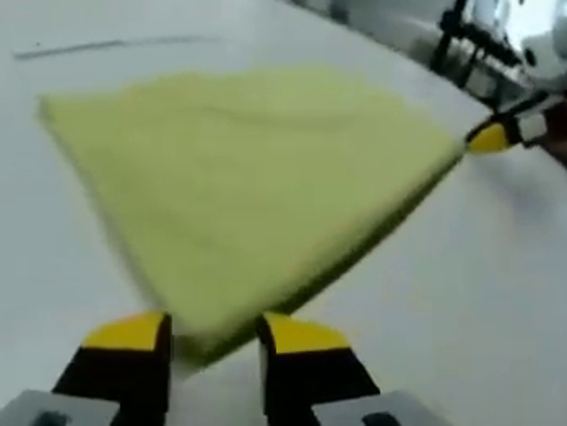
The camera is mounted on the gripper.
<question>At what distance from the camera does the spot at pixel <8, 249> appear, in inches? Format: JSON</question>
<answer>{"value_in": 4.7}</answer>
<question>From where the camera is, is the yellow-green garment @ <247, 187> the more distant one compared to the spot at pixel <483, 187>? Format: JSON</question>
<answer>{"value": false}</answer>
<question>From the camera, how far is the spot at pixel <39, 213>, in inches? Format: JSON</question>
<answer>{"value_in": 5.5}</answer>
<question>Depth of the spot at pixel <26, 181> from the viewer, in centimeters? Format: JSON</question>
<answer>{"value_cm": 15.1}</answer>
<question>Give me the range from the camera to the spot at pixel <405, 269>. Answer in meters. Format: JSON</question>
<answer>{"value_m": 0.194}</answer>
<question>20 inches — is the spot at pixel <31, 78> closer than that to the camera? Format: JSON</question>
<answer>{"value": true}</answer>
